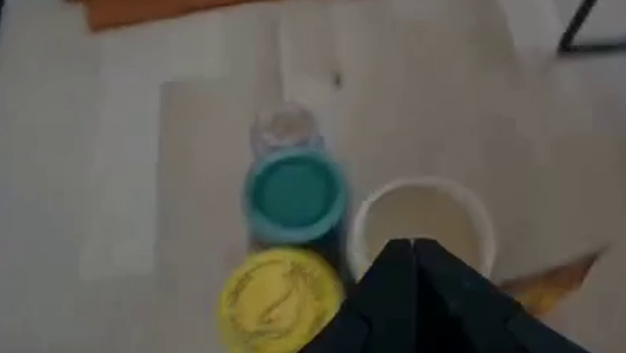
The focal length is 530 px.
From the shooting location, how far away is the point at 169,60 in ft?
1.283

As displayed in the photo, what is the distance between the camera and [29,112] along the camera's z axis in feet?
1.242

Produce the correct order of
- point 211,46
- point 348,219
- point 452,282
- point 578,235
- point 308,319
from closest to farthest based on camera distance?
point 452,282
point 308,319
point 348,219
point 578,235
point 211,46

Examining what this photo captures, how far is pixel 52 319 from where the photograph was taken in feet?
1.046

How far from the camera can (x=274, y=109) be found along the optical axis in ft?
1.209

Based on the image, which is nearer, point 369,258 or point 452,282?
point 452,282

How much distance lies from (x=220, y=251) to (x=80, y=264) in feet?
0.278

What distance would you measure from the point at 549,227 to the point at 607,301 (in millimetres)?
55

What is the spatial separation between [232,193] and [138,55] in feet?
0.437

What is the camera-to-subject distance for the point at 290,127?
35.9cm

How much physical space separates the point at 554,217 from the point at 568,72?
0.387ft

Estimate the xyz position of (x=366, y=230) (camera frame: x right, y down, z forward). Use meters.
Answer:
(0.022, 0.022, 0.213)

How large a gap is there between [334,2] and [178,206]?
19.6cm

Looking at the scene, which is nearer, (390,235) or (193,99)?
(390,235)

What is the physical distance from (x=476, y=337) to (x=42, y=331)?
0.315 m

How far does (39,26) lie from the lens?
16.11 inches

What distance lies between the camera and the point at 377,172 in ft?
1.134

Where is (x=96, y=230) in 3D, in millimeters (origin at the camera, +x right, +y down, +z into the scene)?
(-134, 34, 340)

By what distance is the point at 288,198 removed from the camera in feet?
0.735

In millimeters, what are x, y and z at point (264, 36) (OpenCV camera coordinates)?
(-35, -105, 396)

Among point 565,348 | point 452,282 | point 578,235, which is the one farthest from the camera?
point 578,235

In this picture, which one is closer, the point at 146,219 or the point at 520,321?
the point at 520,321

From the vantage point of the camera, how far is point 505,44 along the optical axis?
0.383 m
